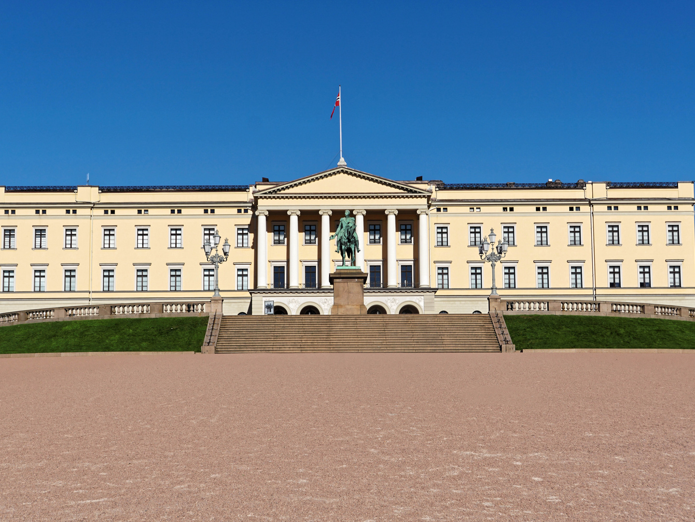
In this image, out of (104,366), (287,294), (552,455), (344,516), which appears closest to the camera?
(344,516)

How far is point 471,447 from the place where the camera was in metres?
9.37

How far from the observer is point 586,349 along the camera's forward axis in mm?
34585

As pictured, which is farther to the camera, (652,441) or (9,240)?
(9,240)

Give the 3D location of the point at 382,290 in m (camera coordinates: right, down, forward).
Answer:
(3.41, 2.85, 64.73)

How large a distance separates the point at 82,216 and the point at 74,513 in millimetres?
69856

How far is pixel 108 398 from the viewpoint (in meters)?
15.3

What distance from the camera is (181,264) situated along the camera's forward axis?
70.9 metres

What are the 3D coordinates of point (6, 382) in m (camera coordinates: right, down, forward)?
(-10.13, 3.60, 19.57)

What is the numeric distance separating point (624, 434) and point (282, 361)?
1828cm

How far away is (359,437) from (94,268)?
66.2 metres

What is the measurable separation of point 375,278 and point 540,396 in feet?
182

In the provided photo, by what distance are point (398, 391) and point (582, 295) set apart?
59476 mm

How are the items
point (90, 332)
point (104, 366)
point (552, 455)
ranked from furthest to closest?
point (90, 332) > point (104, 366) > point (552, 455)

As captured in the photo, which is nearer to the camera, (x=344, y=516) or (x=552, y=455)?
(x=344, y=516)

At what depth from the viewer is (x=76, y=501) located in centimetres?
681

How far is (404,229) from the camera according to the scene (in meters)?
71.3

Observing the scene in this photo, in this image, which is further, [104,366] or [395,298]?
[395,298]

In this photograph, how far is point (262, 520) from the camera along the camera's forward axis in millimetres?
6198

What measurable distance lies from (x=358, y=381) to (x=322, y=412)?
19.1 ft

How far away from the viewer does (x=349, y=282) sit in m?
45.7

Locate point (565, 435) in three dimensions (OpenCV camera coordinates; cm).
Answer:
(334, 268, 1021)

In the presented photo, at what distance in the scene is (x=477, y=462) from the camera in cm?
843
